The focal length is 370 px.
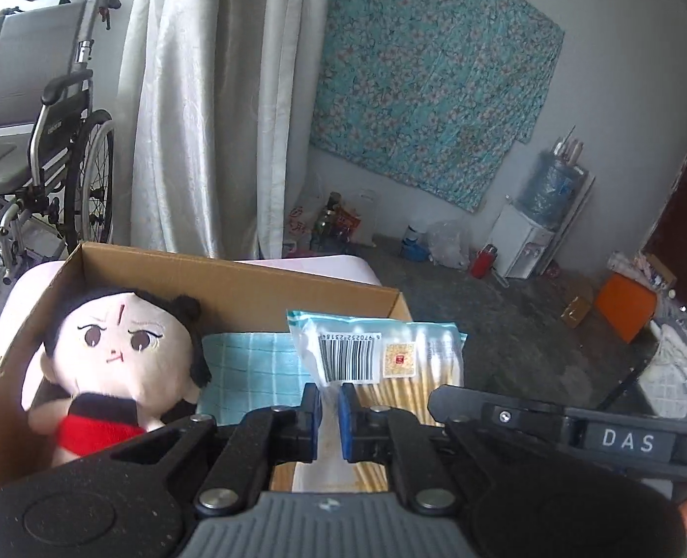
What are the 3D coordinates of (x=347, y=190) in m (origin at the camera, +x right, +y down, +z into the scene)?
(0.021, -0.440, 1.782)

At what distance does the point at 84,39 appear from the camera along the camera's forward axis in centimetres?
67.9

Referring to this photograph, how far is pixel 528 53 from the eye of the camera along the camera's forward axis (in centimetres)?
140.0

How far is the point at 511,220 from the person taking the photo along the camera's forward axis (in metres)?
1.93

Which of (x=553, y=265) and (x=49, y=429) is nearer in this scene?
(x=49, y=429)

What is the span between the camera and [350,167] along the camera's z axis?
170.7 centimetres

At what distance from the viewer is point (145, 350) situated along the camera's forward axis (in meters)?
0.27

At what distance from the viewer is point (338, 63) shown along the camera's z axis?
4.458 feet

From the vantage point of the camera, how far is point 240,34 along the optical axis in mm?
707

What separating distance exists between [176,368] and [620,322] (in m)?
2.66

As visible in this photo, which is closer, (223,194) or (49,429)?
(49,429)

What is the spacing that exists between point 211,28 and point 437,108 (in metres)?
1.18

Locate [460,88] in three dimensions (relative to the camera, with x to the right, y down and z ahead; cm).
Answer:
(55.1, -89.4, 149.3)

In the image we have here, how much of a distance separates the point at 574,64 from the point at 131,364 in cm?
226.0

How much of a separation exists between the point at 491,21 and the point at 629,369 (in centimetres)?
203.1

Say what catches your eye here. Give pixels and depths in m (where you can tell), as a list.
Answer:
- cardboard box (236, 285): 0.383 m
- crinkly swab packet (374, 349)

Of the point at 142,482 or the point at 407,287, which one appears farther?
the point at 407,287

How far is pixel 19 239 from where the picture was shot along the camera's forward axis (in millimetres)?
541
